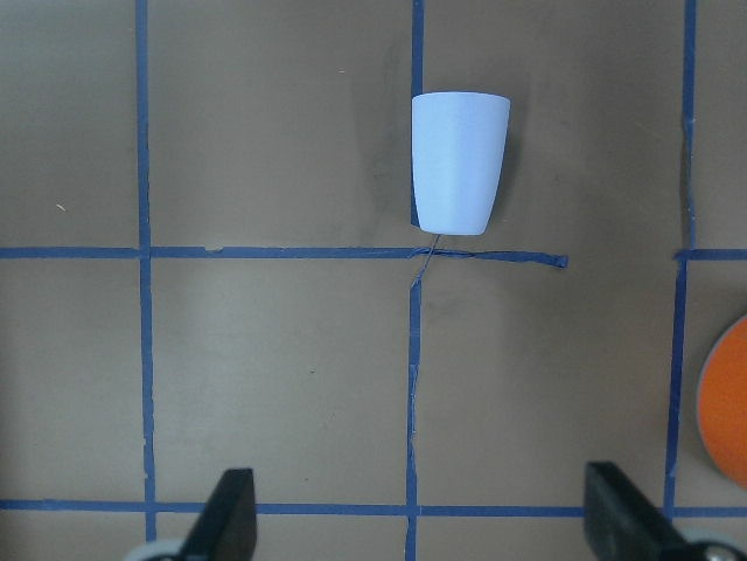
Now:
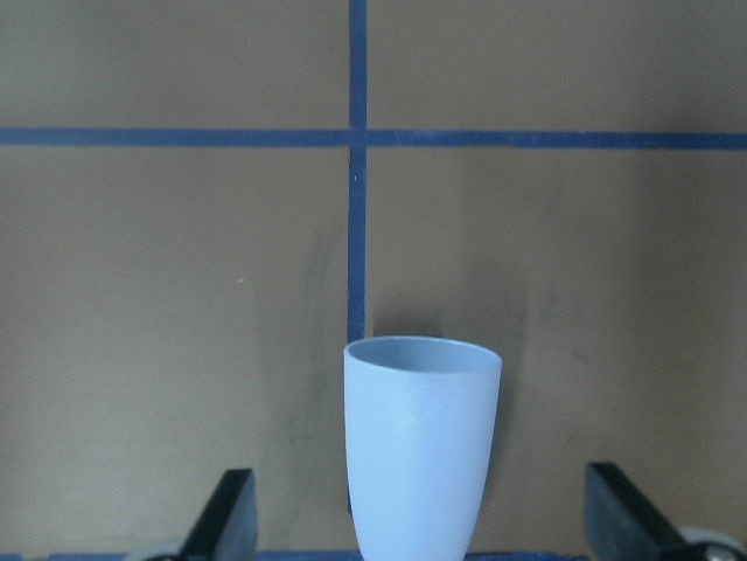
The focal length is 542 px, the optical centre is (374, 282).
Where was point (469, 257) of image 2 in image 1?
[492, 56]
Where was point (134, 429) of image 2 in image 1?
[275, 168]
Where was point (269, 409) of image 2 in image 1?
[360, 156]
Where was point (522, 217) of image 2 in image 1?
[527, 30]
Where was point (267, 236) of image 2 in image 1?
[360, 43]
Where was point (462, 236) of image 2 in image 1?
[487, 42]
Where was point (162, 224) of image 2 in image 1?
[293, 36]
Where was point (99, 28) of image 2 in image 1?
out of view
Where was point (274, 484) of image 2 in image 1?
[364, 205]
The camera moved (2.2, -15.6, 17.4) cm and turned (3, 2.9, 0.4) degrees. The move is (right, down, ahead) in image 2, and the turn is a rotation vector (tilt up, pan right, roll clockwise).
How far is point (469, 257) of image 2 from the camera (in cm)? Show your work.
Same point in image 1: (492, 56)
Lens distortion: small
Corrected for the turn = (492, 56) rotated by (-3, -2.9, -0.4) degrees = (460, 90)
Parallax in y = 90 - 257 = -167 px
Pixels from centre = 90 - 282 = -192 px
Depth = (focal length · move down - pixels from centre · move ahead) / parallax = (542 · (-15.6) - (-192) · 17.4) / (-167) = (-8455.2 - (-3340.8)) / (-167) = -5114.4 / (-167) = 30.6 cm
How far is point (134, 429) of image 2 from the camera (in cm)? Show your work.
Same point in image 1: (275, 168)
Lens distortion: small
Corrected for the turn = (275, 168) rotated by (-3, -2.9, -0.4) degrees = (247, 197)
Parallax in y = 197 - 429 = -232 px
Pixels from centre = 197 - 282 = -85 px
Depth = (focal length · move down - pixels from centre · move ahead) / parallax = (542 · (-15.6) - (-85) · 17.4) / (-232) = (-8455.2 - (-1479)) / (-232) = -6976.2 / (-232) = 30.1 cm
